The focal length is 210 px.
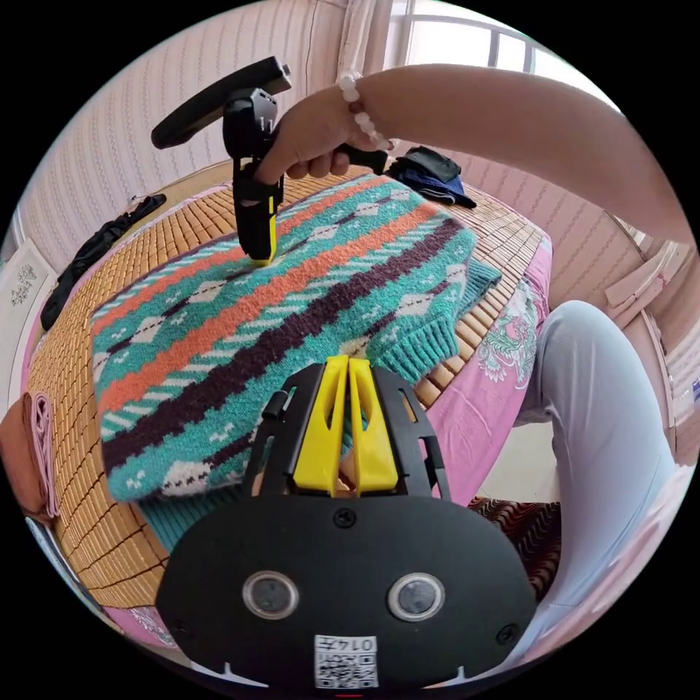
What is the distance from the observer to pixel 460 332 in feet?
0.88

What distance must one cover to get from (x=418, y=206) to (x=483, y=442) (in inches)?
14.88

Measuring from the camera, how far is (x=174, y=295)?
188 millimetres

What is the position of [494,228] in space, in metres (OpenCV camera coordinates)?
(0.466, -0.418, 0.496)

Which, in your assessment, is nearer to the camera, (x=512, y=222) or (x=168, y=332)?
(x=168, y=332)

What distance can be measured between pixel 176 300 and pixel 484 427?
404 millimetres

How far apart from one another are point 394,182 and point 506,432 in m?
0.46

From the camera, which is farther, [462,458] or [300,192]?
[300,192]

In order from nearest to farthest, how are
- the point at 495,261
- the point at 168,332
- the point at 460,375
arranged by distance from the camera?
the point at 168,332 → the point at 460,375 → the point at 495,261

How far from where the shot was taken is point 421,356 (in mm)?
197

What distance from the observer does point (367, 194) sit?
0.947 ft

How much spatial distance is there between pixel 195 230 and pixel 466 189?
3.762ft

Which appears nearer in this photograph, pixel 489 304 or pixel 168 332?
pixel 168 332

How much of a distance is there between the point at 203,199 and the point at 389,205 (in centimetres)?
76.0

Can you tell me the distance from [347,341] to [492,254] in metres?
0.47

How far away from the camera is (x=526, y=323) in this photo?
31.2 cm

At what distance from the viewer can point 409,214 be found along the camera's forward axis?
285 mm

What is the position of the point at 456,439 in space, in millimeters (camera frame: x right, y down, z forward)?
(116, 92, 202)

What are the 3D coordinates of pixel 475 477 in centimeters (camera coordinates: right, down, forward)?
(14.5, 14.2, 19.1)

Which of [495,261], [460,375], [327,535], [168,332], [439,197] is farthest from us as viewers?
[439,197]

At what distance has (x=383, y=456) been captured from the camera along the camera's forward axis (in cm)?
7.0

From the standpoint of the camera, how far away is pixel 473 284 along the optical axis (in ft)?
0.89

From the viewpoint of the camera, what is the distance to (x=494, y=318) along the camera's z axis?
29.0 cm
